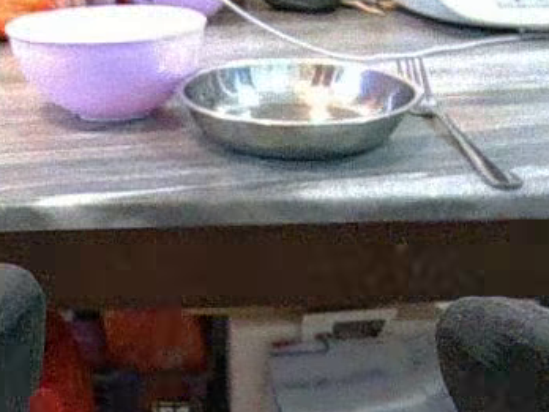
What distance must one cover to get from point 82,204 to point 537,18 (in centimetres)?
56.0

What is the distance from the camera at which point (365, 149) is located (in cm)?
39.5

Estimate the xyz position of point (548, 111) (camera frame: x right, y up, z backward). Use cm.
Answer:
(19.6, 6.7, -49.0)

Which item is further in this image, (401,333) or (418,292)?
(401,333)

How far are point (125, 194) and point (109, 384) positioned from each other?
0.704 metres

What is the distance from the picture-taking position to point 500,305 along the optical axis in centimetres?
9.6

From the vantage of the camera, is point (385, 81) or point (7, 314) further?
point (385, 81)

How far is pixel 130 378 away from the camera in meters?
0.958

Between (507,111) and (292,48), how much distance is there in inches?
10.28

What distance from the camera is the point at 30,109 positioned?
0.473 m

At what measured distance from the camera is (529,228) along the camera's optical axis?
39.6 cm

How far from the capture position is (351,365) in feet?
2.931

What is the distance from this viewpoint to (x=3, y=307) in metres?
0.079

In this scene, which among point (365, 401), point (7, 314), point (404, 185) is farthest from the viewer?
point (365, 401)

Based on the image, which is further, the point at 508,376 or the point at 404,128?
the point at 404,128

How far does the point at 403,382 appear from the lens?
86.7cm

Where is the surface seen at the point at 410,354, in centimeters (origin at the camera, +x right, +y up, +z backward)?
(19.2, -21.1, -91.3)

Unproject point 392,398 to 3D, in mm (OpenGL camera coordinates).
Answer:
(154, -253, -840)

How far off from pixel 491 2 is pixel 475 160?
14.97 inches

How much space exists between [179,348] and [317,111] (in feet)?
2.013

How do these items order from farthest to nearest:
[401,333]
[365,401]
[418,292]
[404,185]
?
[401,333] > [365,401] > [418,292] > [404,185]

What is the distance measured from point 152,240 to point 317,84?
18.2 centimetres

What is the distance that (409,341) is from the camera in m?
0.936
